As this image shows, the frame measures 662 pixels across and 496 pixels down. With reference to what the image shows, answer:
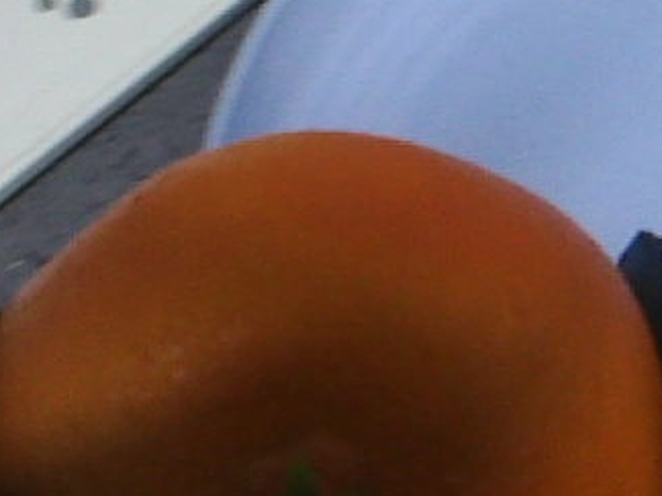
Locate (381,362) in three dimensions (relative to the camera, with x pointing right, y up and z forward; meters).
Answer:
(0.004, -0.009, 0.083)

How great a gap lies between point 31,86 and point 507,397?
0.180 metres

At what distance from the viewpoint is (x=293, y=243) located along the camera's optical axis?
0.285 feet

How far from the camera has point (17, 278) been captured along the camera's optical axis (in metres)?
0.225

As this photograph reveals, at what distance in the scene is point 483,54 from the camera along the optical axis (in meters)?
0.231

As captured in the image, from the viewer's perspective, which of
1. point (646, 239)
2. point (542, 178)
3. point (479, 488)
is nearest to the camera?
point (479, 488)

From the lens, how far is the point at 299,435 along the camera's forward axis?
0.082 meters

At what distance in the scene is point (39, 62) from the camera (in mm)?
235

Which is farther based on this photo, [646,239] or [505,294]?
[646,239]

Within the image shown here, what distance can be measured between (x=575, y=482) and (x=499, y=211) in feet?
0.080

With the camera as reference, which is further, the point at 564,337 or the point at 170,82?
the point at 170,82

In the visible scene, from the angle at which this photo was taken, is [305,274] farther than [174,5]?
No

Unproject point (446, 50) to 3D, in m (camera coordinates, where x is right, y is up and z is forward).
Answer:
(0.027, 0.046, 0.230)

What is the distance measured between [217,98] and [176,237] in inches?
5.88

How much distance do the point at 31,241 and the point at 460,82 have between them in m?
0.104

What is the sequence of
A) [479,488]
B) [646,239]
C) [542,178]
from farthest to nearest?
[542,178]
[646,239]
[479,488]

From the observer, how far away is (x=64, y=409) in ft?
0.278

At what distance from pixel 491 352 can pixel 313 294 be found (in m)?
0.015

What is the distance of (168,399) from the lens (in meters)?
0.082

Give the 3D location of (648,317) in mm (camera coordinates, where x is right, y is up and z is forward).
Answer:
(32, -7, 103)

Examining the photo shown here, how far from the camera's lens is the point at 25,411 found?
87 mm

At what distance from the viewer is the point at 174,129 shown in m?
0.232
